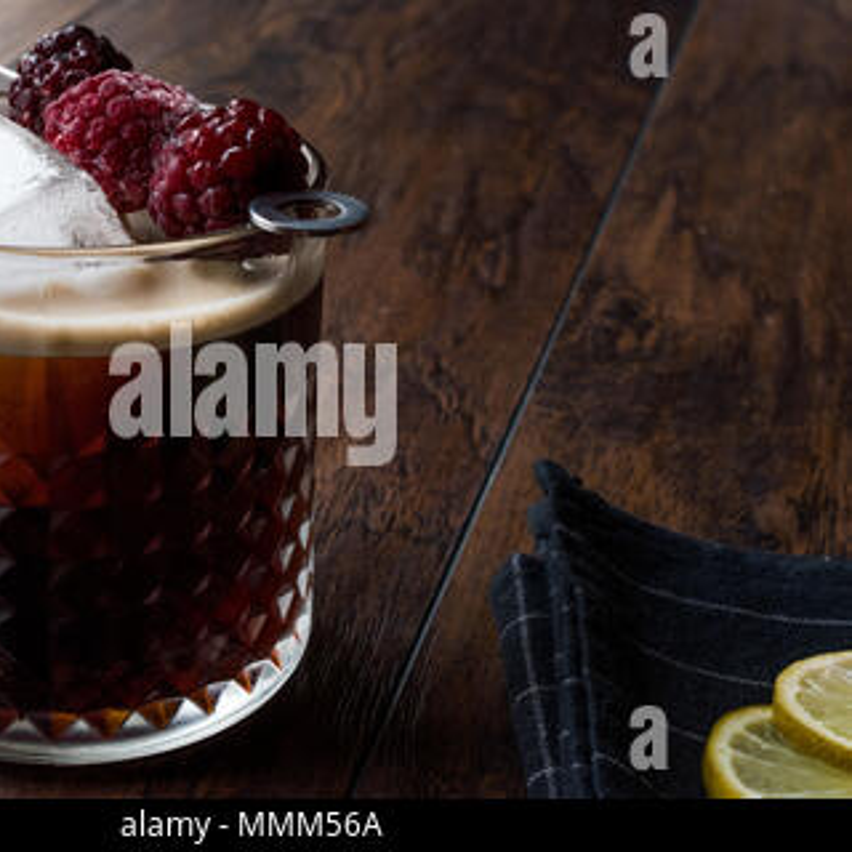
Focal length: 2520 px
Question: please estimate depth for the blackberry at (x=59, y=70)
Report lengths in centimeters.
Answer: 43.2 cm

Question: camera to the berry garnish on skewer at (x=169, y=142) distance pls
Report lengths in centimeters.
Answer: 40.6 cm

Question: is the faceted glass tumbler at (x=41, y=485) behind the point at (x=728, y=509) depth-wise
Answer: No

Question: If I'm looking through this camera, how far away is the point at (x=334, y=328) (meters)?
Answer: 0.563 m

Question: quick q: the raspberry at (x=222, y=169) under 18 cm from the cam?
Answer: No

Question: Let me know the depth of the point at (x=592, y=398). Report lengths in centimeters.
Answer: 53.6 cm

